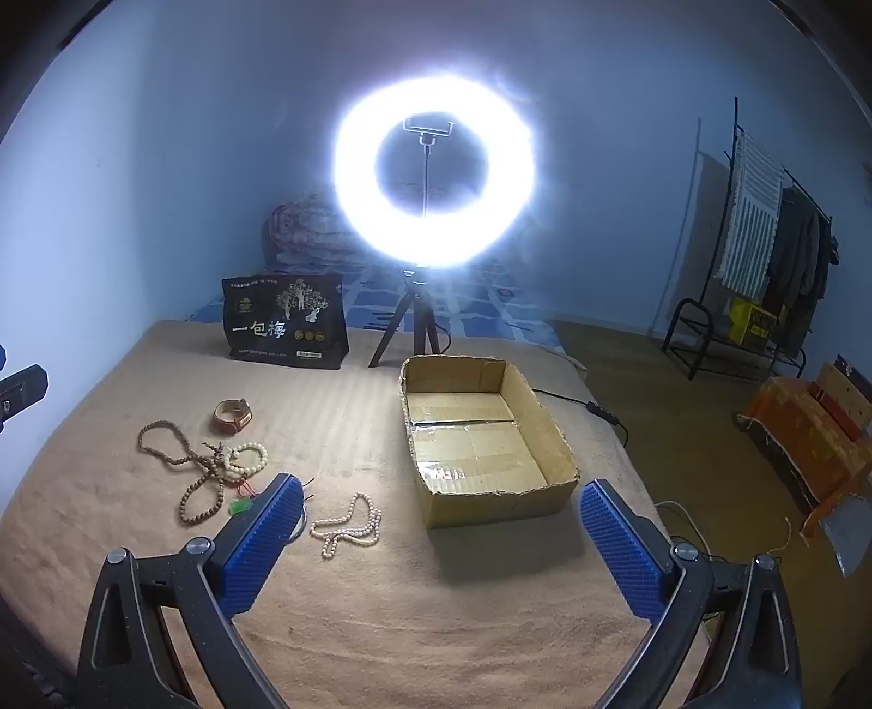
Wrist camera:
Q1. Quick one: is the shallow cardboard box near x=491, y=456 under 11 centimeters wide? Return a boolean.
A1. false

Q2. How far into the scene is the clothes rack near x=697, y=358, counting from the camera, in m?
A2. 1.419 meters

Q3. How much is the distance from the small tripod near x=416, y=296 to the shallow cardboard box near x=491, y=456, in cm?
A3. 26.8 centimeters

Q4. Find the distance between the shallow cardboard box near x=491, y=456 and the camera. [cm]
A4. 42.8 centimeters

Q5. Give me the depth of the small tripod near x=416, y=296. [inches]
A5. 20.2 inches

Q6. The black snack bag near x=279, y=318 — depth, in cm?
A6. 54.5 centimeters

